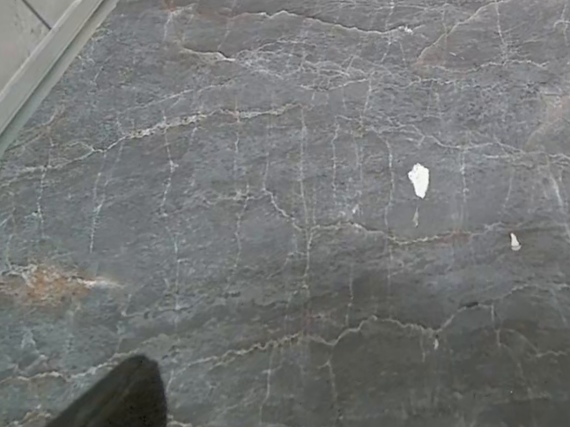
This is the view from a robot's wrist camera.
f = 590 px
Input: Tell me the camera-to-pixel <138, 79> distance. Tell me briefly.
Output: 0.245 metres.
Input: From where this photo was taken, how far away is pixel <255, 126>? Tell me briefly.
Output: The camera is 0.215 metres from pixel <255, 126>.
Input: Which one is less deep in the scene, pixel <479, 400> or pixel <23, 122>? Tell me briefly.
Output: Closer: pixel <479, 400>
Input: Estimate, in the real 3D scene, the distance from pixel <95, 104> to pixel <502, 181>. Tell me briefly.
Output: That's roughly 0.156 metres.
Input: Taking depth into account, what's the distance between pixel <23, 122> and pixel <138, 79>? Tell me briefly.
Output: They're about 0.056 metres apart.
